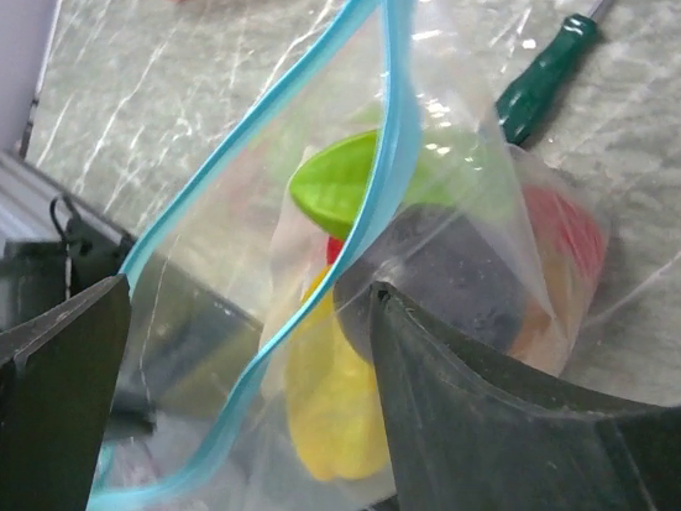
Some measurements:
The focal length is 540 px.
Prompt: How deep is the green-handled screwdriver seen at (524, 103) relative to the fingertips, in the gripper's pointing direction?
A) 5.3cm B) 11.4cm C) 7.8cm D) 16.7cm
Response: D) 16.7cm

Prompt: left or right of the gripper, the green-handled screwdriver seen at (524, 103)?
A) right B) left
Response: A) right

